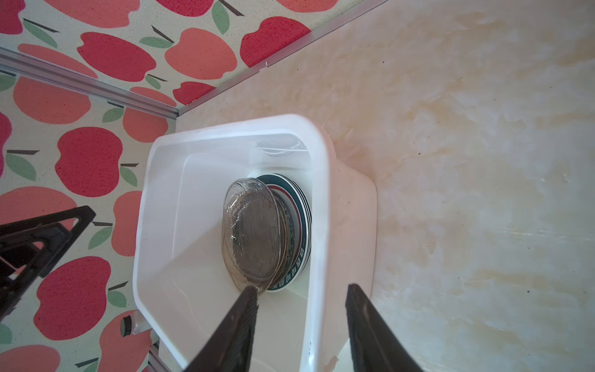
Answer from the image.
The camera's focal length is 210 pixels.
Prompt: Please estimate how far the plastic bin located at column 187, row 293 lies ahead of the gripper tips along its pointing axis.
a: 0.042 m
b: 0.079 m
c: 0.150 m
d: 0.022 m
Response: c

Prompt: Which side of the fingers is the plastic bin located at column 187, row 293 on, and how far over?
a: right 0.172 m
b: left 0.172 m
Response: b

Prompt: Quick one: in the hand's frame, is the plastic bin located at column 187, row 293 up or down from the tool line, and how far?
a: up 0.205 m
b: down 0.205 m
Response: b

